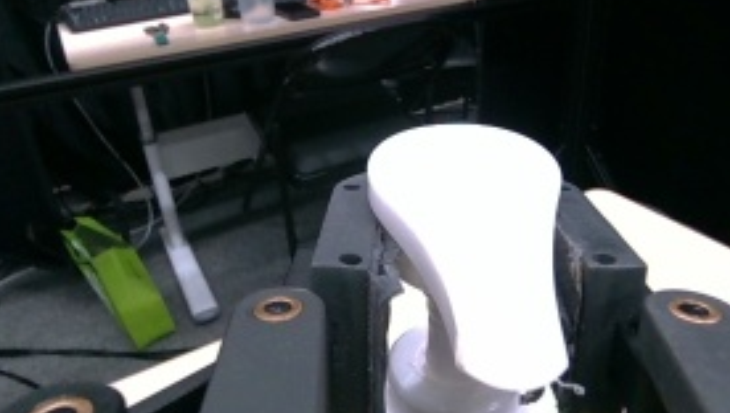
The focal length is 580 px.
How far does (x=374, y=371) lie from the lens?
8.3 cm

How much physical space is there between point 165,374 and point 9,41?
3.899 feet

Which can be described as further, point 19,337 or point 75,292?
point 75,292

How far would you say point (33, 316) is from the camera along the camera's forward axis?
1653 mm

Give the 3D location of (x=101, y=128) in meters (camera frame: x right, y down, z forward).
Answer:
(-0.832, -0.249, 1.869)

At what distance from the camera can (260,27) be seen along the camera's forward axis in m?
1.27

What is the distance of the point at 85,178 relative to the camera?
2.06 metres

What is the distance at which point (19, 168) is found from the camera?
4.816 ft

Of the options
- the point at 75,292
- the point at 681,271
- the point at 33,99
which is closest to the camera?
the point at 681,271

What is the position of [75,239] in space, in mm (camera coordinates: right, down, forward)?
(-685, 78, 1409)

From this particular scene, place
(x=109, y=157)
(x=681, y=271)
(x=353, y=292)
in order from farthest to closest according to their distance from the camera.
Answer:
(x=109, y=157)
(x=681, y=271)
(x=353, y=292)

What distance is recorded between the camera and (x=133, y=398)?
20.32 inches

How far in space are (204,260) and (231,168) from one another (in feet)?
1.74

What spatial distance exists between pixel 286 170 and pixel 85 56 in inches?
19.12

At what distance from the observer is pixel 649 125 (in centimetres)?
147.1

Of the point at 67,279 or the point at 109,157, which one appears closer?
the point at 67,279

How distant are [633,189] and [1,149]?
1.67m

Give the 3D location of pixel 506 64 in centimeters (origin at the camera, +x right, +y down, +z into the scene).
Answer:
(38.9, -38.8, 154.2)

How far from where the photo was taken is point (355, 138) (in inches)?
58.82

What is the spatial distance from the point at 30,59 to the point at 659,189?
1.65m

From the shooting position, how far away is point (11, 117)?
4.550 ft

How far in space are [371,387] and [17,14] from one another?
1.65 m

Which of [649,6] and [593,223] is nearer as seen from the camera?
[593,223]
